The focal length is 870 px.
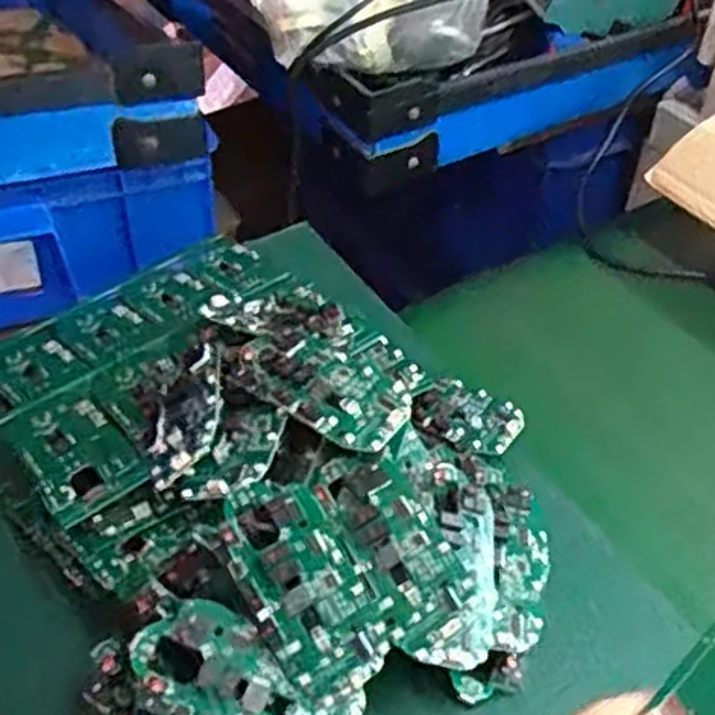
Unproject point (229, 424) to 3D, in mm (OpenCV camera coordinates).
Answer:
(-62, 32, 449)

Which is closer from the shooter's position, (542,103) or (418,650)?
(418,650)

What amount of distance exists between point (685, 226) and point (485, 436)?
0.38 metres

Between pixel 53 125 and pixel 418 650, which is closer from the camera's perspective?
pixel 418 650

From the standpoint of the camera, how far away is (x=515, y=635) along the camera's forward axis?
41.6 cm

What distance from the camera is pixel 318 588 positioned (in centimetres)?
39.4

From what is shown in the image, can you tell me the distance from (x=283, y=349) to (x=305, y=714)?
0.17 metres

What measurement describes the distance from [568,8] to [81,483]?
56.5 cm

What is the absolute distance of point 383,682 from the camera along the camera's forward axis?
415mm

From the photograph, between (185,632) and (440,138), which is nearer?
(185,632)

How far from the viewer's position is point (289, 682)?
387 mm

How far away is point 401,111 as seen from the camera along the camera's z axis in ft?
2.12

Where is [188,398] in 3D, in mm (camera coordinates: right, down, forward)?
(-85, 20, 463)

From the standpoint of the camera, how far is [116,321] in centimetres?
58.8

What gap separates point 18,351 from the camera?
568mm

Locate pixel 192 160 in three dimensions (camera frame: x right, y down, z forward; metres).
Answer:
(-0.132, -0.162, 0.712)

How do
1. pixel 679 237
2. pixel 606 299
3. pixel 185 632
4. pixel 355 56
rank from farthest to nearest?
pixel 679 237 → pixel 355 56 → pixel 606 299 → pixel 185 632

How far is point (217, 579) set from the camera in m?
0.40

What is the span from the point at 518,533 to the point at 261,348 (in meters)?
0.17

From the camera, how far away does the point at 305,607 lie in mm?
391

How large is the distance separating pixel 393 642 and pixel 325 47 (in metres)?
0.46

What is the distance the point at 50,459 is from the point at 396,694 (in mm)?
210

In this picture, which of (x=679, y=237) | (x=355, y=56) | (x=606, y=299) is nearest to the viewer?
(x=606, y=299)
